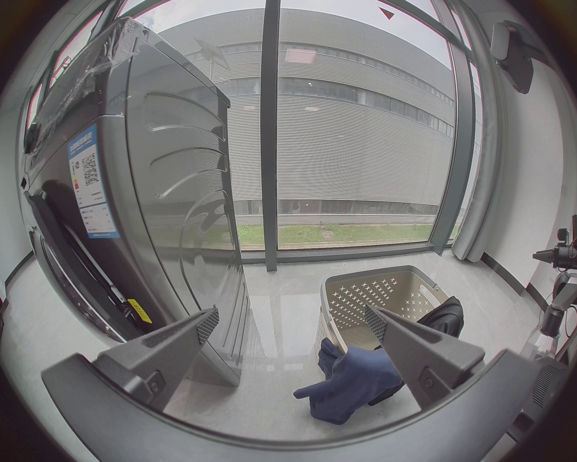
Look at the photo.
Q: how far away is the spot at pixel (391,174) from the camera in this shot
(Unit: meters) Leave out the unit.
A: 0.889
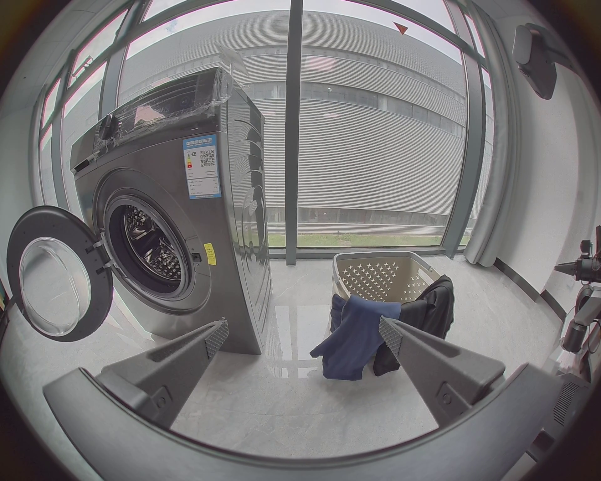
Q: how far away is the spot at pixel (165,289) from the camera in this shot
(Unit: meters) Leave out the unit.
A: 0.408
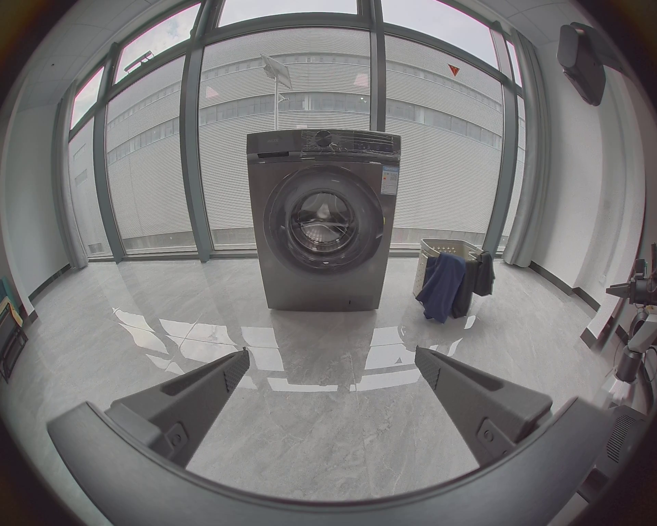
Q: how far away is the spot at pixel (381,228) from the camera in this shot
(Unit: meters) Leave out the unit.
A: 0.713
